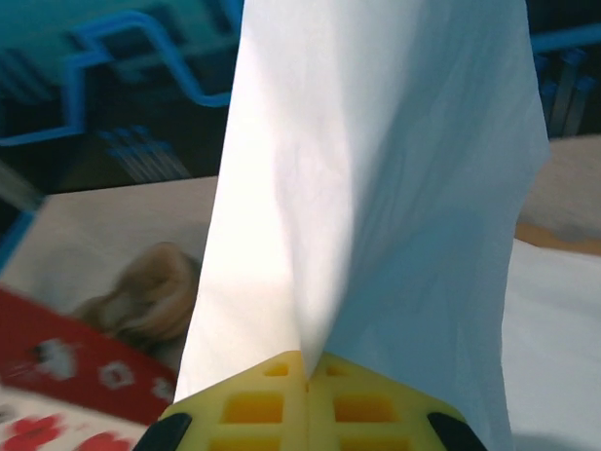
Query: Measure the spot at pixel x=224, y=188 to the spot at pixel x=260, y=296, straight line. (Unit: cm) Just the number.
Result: 2.6
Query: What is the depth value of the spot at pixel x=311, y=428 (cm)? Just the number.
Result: 5.9
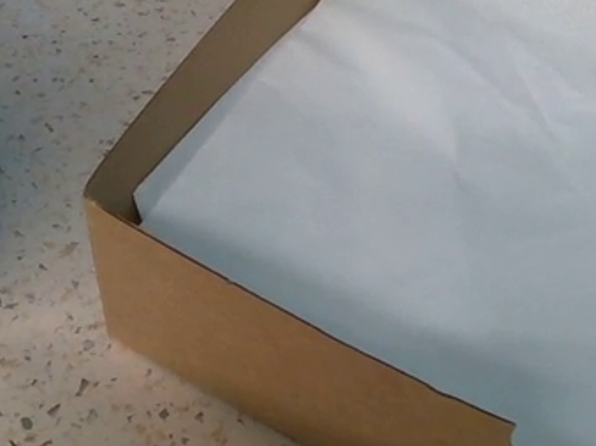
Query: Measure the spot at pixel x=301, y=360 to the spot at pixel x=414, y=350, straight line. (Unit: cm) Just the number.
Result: 4.2
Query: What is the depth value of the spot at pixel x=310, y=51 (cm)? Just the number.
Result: 21.9
